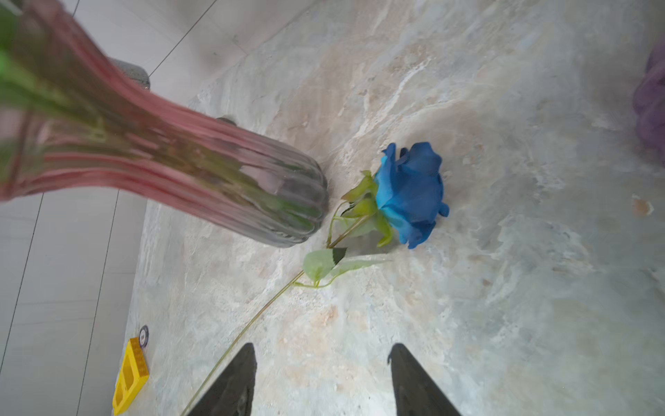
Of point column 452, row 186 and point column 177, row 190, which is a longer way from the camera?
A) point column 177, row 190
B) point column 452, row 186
B) point column 452, row 186
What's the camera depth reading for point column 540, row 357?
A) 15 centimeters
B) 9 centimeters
A) 15 centimeters
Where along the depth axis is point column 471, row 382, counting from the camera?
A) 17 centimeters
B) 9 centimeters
A) 17 centimeters
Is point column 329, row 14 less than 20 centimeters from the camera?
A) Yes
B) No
B) No
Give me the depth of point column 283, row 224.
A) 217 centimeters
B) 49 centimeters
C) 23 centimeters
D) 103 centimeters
C) 23 centimeters
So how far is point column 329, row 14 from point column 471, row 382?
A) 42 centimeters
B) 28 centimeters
A) 42 centimeters
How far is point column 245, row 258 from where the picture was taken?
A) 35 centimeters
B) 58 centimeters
A) 35 centimeters
